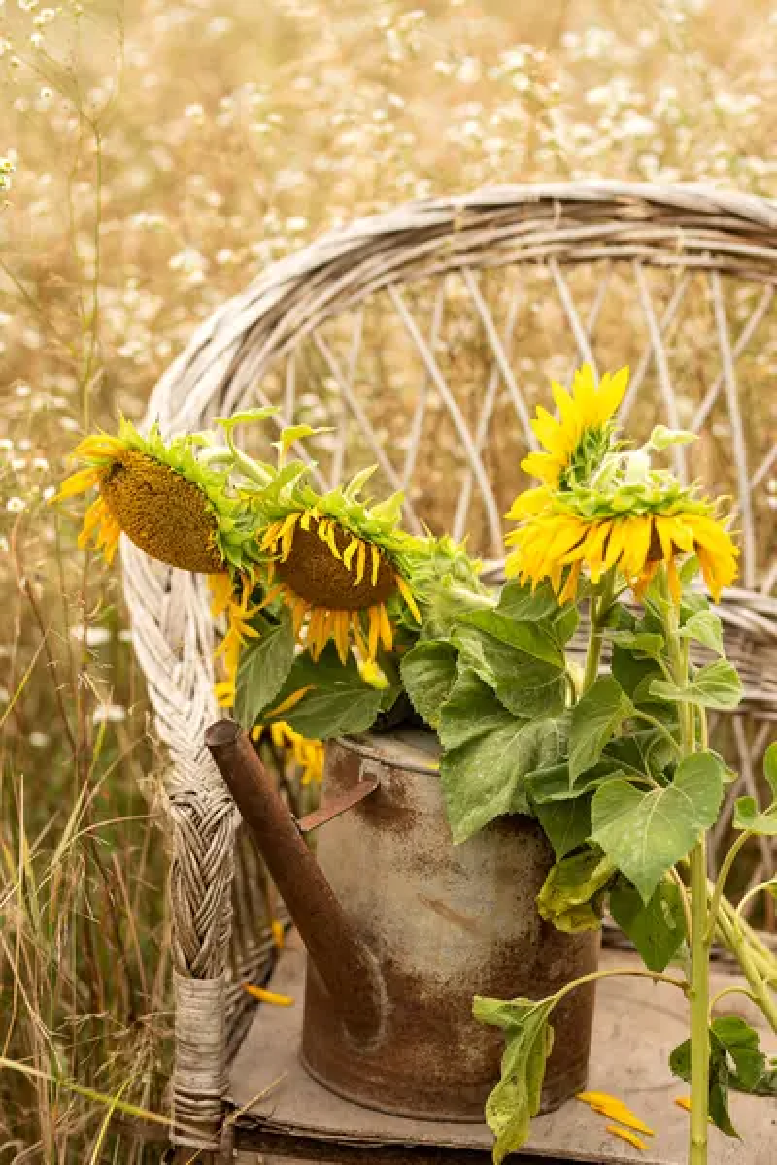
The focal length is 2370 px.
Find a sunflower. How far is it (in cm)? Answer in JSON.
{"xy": [620, 536], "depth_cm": 166.1}
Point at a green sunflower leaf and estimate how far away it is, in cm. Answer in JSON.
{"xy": [488, 756], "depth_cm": 187.2}
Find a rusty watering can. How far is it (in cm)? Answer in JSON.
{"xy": [412, 927], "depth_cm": 198.4}
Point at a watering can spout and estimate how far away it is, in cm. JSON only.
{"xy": [304, 884], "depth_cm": 192.9}
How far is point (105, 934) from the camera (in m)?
2.195
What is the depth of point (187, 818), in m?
1.925
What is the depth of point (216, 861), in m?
1.929
